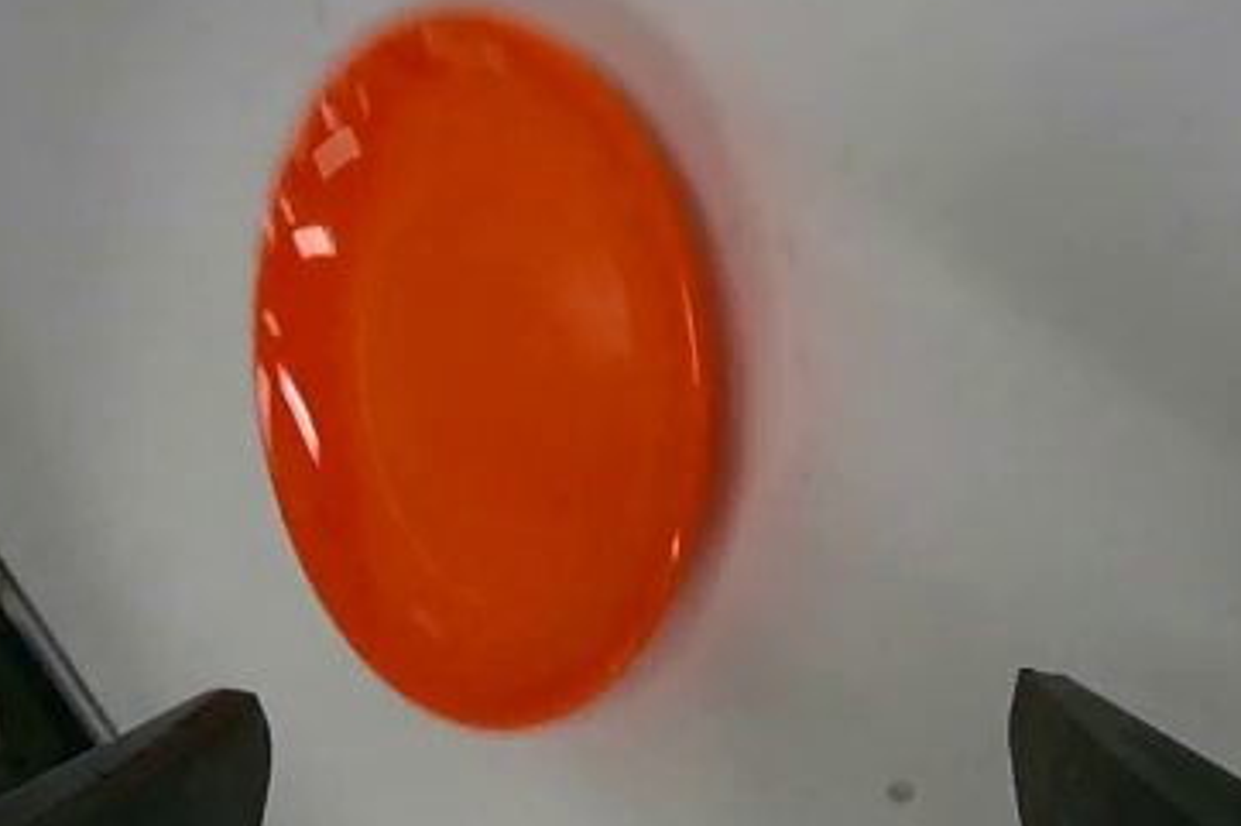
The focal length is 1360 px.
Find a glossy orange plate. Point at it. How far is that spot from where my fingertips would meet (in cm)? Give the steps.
Where the fingertips would meet: at (637, 713), depth ≈ 14.9 cm
Glossy orange plate: at (485, 330), depth ≈ 29.3 cm
Forward = object depth - fingertip depth = 29.3 - 14.9 = 14.4 cm
Right of the fingertips ≈ -3.8 cm
Down from the fingertips ≈ -6.4 cm
Total distance = √(forward² + right² + down²) = √(14.4² + (-3.8)² + (-6.4)²) = 16.2 cm
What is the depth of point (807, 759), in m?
0.253
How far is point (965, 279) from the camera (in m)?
0.216
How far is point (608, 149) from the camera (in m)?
0.256
